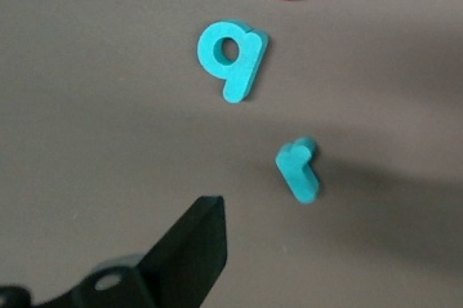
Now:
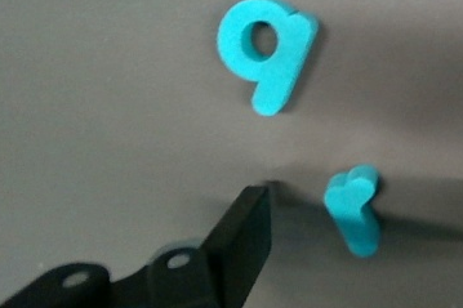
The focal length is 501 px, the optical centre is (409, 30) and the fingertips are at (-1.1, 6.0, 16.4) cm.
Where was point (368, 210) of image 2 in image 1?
[308, 168]
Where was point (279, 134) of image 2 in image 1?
[244, 115]
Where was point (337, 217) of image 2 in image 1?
[285, 173]
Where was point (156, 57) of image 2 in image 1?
[155, 63]
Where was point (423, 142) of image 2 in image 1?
[349, 119]
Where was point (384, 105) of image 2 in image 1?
[319, 93]
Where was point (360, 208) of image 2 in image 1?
[302, 167]
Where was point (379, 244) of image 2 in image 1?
[318, 192]
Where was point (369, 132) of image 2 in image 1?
[310, 113]
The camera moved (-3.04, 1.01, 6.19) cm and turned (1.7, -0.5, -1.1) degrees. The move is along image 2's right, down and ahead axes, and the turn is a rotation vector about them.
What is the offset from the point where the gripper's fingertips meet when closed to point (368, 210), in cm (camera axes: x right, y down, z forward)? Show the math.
In image 1: (308, 168)
Lens distortion: small
Without the rotation = (308, 168) rotated by (-1.7, 0.5, 1.1) degrees = (309, 182)
Disparity in x = 309 - 368 = -59 px
Pixels from centre = 309 - 409 = -100 px
Depth = (focal length × move right - pixels from centre × move ahead) / disparity = (501 × (-3.04) - (-100) × 6.19) / (-59) = (-1523.04 - (-619)) / (-59) = -904.04 / (-59) = 15.3 cm
Right of the camera = (x - centre x) × depth / focal length = (368 - 409) × 15.3 / 501 = -1.3 cm
Down from the camera = (y - centre y) × depth / focal length = (210 - 30) × 15.3 / 501 = 5.5 cm
From the fingertips = (right, down, depth) - fingertips = (-1.3, 5.5, 15.3) - (-1.1, 6.0, 16.4) = (-0.2, -0.5, -1.1) cm
Is that point where the fingertips would close? yes
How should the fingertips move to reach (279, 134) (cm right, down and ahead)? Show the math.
In image 1: (244, 115)
Lens distortion: small
Without the rotation = (244, 115) rotated by (-1.7, 0.5, 1.1) degrees = (246, 127)
Disparity in x = 246 - 279 = -33 px
Pixels from centre = 246 - 409 = -163 px
Depth = (focal length × move right - pixels from centre × move ahead) / disparity = (501 × (-3.04) - (-163) × 6.19) / (-33) = (-1523.04 - (-1008.97)) / (-33) = -514.07 / (-33) = 15.6 cm
Right of the camera = (x - centre x) × depth / focal length = (279 - 409) × 15.6 / 501 = -4.0 cm
Down from the camera = (y - centre y) × depth / focal length = (134 - 30) × 15.6 / 501 = 3.2 cm
From the fingertips = (right, down, depth) - fingertips = (-4.0, 3.2, 15.6) - (-1.1, 6.0, 16.4) = (-2.9, -2.8, -0.8) cm
Is that point where the fingertips would close? no
